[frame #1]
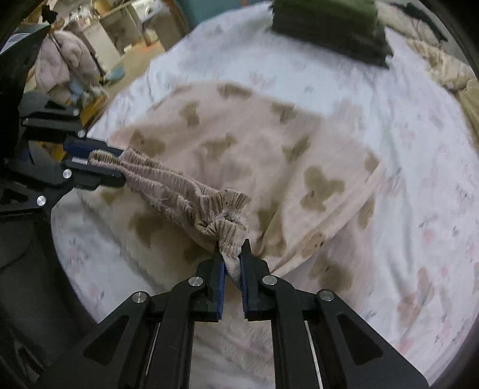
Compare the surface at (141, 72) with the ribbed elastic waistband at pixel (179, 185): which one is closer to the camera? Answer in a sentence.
Of the surface at (141, 72) and the ribbed elastic waistband at pixel (179, 185), nearest the camera position is the ribbed elastic waistband at pixel (179, 185).
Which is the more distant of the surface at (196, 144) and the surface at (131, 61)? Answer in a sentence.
Ranking the surface at (196, 144) and the surface at (131, 61) by depth, the farther comes out as the surface at (131, 61).
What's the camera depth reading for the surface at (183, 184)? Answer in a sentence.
The surface at (183, 184) appears at a camera distance of 0.145 m.
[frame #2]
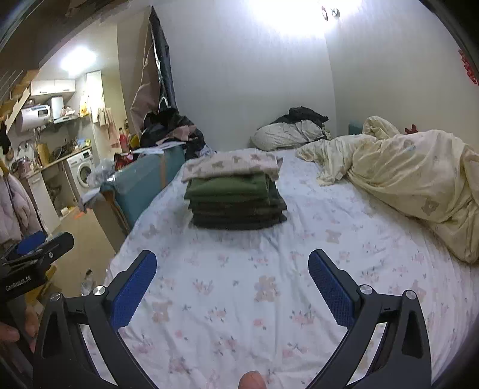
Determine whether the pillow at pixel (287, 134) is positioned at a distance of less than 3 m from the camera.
yep
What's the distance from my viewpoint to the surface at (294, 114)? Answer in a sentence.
By my estimate, the surface at (294, 114) is 1.449 m from the camera.
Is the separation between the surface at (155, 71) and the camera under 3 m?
yep
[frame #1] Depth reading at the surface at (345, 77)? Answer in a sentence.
The surface at (345, 77) has a depth from the camera of 0.257 m.
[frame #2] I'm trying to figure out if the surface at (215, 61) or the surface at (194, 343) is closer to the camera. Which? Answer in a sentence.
Of the two, the surface at (215, 61) and the surface at (194, 343), the one nearest the camera is the surface at (194, 343).
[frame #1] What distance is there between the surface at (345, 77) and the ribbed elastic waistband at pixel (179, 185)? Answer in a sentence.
The 3D distance between the surface at (345, 77) and the ribbed elastic waistband at pixel (179, 185) comes to 0.375 m.
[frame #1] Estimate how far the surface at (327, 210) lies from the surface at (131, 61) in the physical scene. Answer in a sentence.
The vector from the surface at (131, 61) to the surface at (327, 210) has a length of 2.576 m.
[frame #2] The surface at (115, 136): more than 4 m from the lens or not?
nope
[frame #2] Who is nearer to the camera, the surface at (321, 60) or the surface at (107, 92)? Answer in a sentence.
Of the two, the surface at (321, 60) and the surface at (107, 92), the one nearest the camera is the surface at (321, 60).
